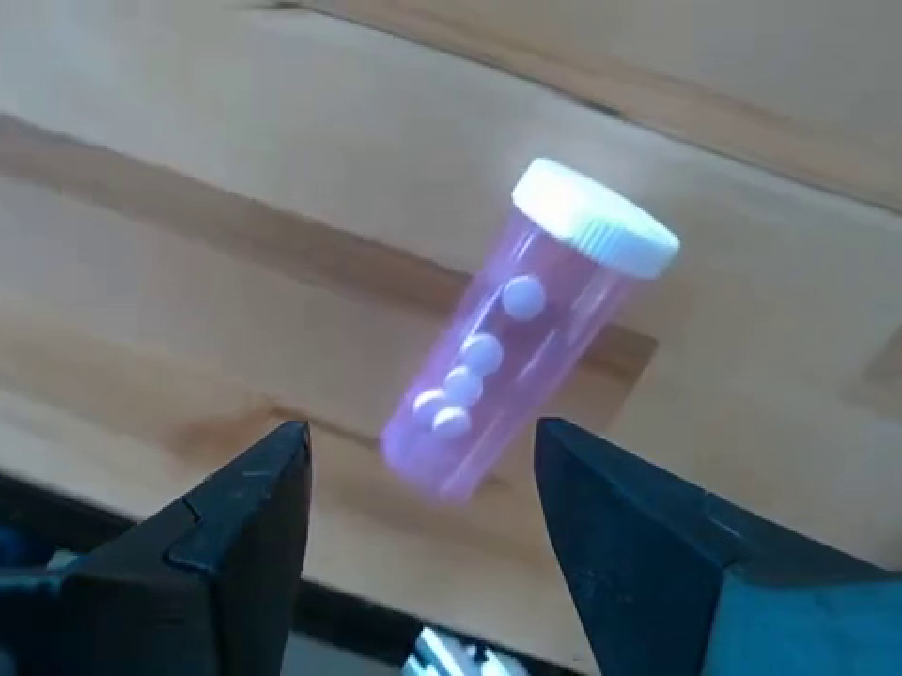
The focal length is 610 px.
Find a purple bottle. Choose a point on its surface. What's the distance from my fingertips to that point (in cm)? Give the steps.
Where the fingertips would meet: pixel (433, 441), depth ≈ 10.9 cm
Purple bottle: pixel (523, 337), depth ≈ 11.8 cm
Ahead = object depth - fingertip depth = 11.8 - 10.9 = 0.9 cm
Right of the fingertips ≈ 1.8 cm
Down from the fingertips ≈ -1.9 cm
Total distance = √(ahead² + right² + down²) = √(0.9² + 1.8² + (-1.9)²) = 2.8 cm
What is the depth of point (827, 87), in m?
0.10
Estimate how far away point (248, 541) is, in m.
0.07
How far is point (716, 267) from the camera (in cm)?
11.3
